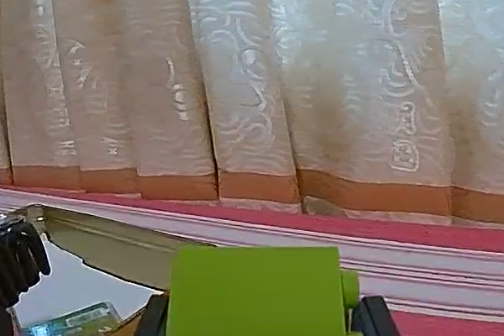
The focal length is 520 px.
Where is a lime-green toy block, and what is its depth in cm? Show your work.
Position in the image: (259, 334)
Edges: (165, 328), (348, 329)
Apparent size = sqrt((348 - 165)^2 + (329 - 328)^2) = 183 px
True size ≈ 3.8 cm
Distance from the camera = focal length * true size / apparent size = 520 * 3.8 / 183 = 10.8 cm
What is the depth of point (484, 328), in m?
0.31
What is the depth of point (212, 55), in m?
0.49
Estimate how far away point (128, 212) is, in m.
0.55
